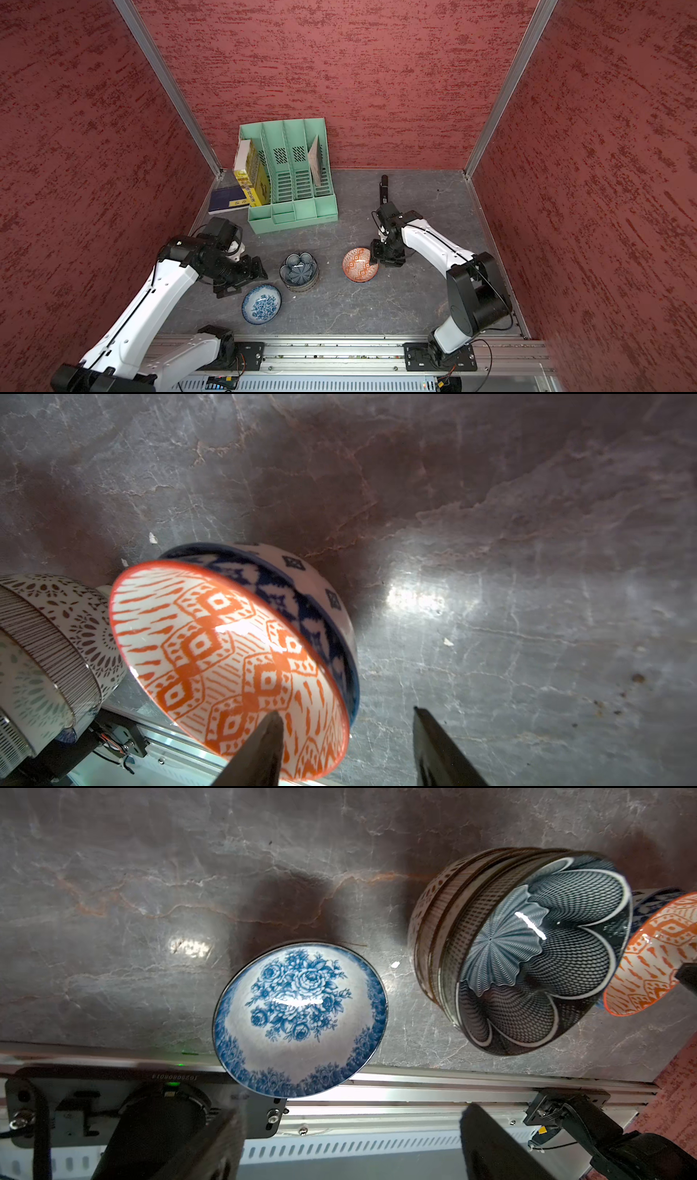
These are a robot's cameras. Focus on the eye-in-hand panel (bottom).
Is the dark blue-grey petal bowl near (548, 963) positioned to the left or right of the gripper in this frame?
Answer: right
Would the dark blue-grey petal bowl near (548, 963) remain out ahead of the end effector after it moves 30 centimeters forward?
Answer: no
